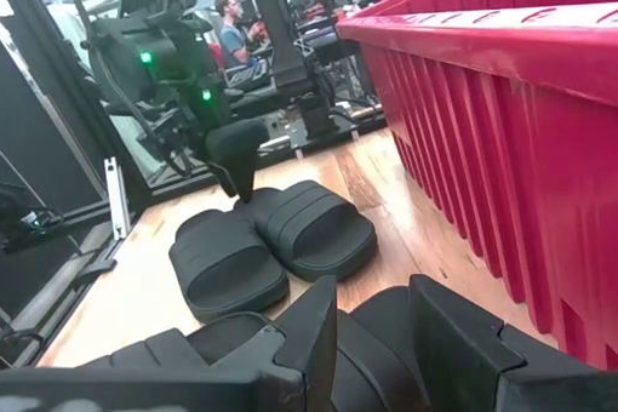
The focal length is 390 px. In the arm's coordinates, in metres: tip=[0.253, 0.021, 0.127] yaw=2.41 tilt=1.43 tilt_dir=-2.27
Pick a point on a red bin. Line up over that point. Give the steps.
Red bin: pixel (551, 102)
Spot straight below the gripper: below the picture
Gap right in the picture: about 0.073 m
Gap up in the picture: about 0.056 m
Picture right, in the arm's axes = (cos(yaw), sin(yaw)) = (cos(2.41), sin(2.41)) = (-0.744, 0.668)
Picture up, in the arm's axes = (-sin(yaw), cos(yaw)) = (-0.668, -0.744)
Move = gap right * picture right + gap up * picture up = 0.073 * (-0.744, 0.668) + 0.056 * (-0.668, -0.744) = (-0.092, 0.007) m
Goal = tip + move = (0.253, 0.021) + (-0.092, 0.007) = (0.161, 0.028) m
Distance to move = sqrt((-0.092)^2 + 0.007^2) = 0.092 m
Lined up to begin with (within 0.02 m)? 0.092 >= 0.02, so no
